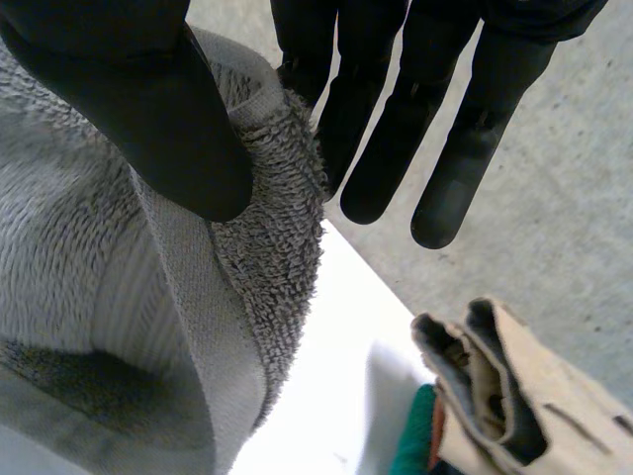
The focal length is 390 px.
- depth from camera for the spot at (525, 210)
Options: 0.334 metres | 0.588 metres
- 0.588 metres
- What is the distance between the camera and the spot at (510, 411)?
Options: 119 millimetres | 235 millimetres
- 235 millimetres
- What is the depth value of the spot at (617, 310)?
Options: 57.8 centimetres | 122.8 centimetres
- 57.8 centimetres
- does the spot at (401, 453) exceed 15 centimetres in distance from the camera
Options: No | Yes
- Yes
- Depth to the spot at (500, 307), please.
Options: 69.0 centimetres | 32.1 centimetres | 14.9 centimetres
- 32.1 centimetres
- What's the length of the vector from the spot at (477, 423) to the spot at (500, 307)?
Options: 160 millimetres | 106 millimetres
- 106 millimetres
